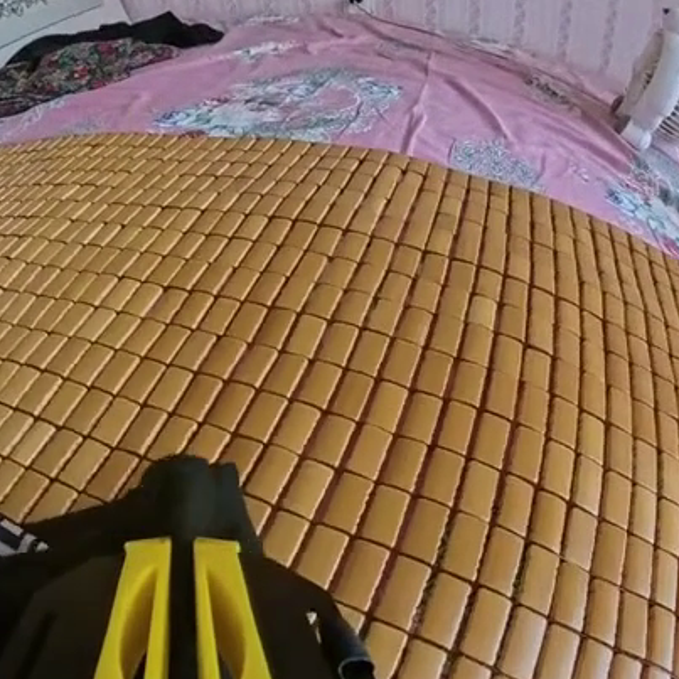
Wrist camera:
What's the distance to pixel (255, 169) from the camera position?
52.0 cm.
How far is pixel (305, 507) away from pixel (73, 351)?
21.3 cm.
How far back from the lens is pixel (538, 267)?
42.5 cm.
Find the depth of pixel (73, 351).
32.1 cm.
